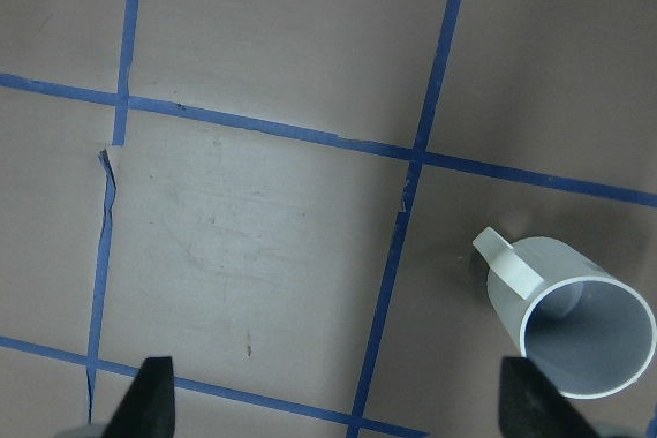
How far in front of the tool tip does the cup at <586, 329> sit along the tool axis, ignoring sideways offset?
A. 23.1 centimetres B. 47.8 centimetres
A
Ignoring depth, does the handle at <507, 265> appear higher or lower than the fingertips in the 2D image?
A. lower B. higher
B
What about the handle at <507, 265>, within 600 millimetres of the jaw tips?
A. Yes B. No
A
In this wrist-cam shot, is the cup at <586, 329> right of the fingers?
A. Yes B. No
A
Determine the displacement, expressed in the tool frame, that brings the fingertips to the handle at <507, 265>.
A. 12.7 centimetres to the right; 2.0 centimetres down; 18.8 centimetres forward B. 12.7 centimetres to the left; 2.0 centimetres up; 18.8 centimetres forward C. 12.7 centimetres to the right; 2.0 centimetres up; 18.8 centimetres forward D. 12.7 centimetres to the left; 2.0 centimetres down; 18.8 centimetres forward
A
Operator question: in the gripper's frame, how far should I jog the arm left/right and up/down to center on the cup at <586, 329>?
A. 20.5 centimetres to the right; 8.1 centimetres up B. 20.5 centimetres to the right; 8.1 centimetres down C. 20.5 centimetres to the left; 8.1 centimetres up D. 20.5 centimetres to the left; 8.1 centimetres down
B
